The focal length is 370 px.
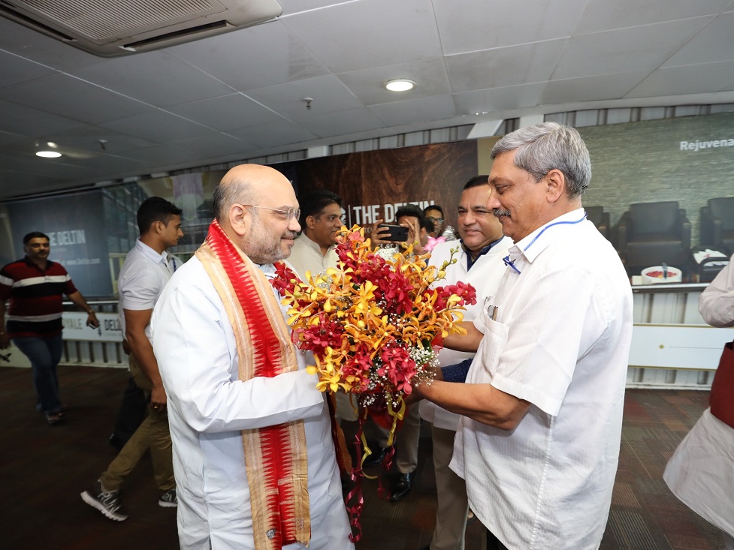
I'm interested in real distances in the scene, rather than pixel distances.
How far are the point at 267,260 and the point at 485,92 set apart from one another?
304 centimetres

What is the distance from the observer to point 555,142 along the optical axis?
1.12 m

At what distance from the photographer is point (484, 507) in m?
1.22

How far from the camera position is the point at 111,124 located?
3.86m

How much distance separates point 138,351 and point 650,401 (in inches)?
191

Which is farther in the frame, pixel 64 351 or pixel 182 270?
pixel 64 351

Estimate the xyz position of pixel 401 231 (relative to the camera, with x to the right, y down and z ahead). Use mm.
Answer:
(259, -318, 2693)

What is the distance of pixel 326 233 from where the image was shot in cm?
299

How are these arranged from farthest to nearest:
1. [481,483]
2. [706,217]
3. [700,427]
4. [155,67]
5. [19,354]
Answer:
[19,354] → [706,217] → [155,67] → [700,427] → [481,483]

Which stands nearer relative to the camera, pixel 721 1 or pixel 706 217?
pixel 721 1

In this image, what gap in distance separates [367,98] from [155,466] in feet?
11.4

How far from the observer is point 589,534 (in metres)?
1.11

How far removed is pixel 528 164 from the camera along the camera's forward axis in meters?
1.15

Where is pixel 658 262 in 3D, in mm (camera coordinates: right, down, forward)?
(3208, -141, 3935)

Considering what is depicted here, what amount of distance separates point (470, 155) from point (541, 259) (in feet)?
12.1

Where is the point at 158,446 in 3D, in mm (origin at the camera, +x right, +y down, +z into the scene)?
(-1399, 1158, 2555)

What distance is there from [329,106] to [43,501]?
156 inches

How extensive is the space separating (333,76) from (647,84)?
9.50 ft

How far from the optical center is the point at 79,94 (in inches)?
123

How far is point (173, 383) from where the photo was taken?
1149 mm

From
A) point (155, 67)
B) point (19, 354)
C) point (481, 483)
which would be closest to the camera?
point (481, 483)

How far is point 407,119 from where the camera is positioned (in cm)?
418

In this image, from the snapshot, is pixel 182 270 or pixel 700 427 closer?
pixel 182 270
